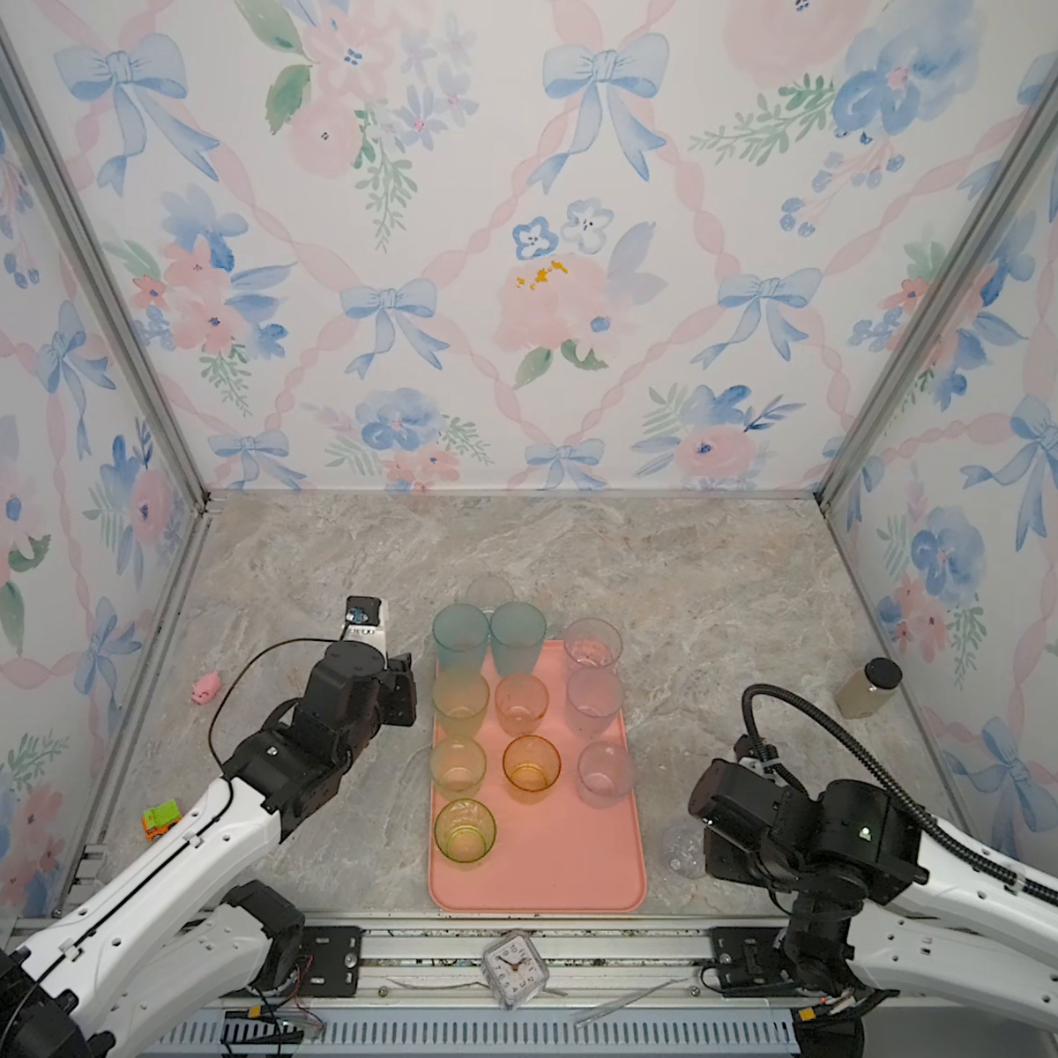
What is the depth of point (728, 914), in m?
0.799
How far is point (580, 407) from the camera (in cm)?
115.2
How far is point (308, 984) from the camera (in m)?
0.738
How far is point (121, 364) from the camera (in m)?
1.022
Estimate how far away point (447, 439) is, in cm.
119.6
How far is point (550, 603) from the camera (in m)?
1.092
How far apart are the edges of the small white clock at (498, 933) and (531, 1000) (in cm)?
7.2
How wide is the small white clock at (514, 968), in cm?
7.2
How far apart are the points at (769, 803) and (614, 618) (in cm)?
52.2
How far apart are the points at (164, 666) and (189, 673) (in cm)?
6.0
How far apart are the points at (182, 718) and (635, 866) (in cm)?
65.7
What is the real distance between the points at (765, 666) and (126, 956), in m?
0.896
